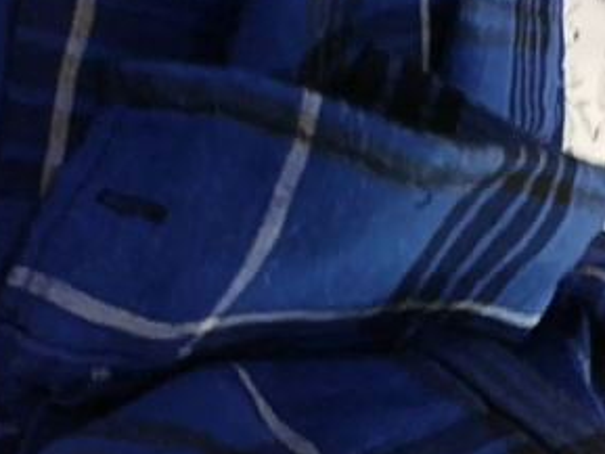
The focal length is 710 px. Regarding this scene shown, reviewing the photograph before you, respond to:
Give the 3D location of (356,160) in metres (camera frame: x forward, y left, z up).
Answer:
(0.123, -0.009, 0.012)

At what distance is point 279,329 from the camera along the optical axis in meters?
0.135

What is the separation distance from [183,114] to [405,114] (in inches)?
2.08

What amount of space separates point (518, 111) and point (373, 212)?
0.110 metres

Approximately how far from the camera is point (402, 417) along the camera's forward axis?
0.442 ft

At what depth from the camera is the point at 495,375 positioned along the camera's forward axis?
0.155m

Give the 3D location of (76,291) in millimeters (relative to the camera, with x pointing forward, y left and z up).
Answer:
(115, 37, -11)

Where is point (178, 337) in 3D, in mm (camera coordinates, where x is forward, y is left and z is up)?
(121, 21, -19)

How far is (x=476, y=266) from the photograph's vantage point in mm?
157

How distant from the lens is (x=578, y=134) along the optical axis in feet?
1.094

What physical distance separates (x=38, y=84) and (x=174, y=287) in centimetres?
4.4

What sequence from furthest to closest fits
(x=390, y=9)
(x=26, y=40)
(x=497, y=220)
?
(x=390, y=9)
(x=497, y=220)
(x=26, y=40)

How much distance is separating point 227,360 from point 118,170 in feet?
0.129

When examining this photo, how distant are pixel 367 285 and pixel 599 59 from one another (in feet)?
0.863

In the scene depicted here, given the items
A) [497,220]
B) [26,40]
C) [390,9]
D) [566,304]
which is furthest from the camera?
[566,304]

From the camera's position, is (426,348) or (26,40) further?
(426,348)

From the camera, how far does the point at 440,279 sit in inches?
6.06

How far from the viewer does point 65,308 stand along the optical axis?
11.4cm

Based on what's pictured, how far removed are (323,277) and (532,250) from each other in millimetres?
58

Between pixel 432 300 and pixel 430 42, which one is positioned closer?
pixel 432 300

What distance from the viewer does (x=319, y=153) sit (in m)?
0.121

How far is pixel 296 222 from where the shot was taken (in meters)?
0.123

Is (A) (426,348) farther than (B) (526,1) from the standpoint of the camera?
No
